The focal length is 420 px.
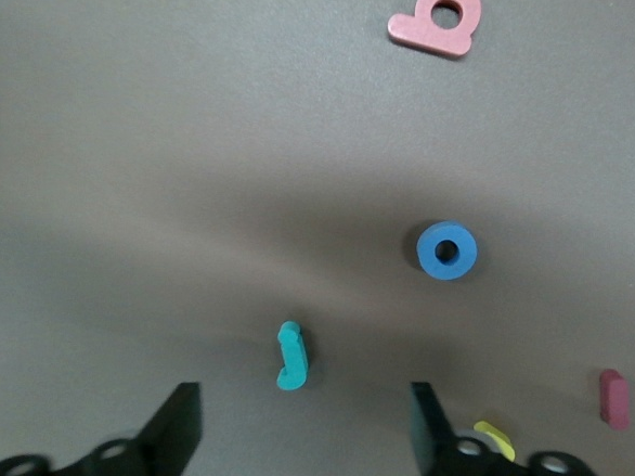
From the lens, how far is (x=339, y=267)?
0.632 ft

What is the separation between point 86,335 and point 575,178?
24.3cm

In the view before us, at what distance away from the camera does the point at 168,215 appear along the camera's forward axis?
7.65 inches

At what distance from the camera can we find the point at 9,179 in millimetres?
198

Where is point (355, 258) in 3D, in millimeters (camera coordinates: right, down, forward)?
(18, 9, 191)

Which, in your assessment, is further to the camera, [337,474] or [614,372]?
[337,474]

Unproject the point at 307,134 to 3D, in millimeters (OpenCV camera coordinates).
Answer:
(-4, -44, 178)

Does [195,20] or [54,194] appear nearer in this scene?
[195,20]

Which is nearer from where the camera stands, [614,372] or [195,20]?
[195,20]

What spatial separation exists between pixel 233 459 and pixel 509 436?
0.146 m

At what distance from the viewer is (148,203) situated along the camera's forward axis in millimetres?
194

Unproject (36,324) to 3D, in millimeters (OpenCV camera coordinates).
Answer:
(-144, 44, 218)

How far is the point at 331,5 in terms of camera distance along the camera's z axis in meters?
0.164

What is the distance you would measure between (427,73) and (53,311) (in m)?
0.211

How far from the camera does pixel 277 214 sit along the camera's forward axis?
189 mm

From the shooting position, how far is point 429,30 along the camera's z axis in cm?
15.6

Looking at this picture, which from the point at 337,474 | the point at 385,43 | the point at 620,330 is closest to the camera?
the point at 385,43

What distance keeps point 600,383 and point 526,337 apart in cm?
4.4

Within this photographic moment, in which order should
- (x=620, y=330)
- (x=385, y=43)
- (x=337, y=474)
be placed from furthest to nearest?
(x=337, y=474) → (x=620, y=330) → (x=385, y=43)

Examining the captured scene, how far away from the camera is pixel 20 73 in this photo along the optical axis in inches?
7.24

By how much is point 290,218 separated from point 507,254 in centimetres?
9.8

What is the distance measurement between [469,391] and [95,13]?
0.780ft

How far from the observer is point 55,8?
17.5 cm
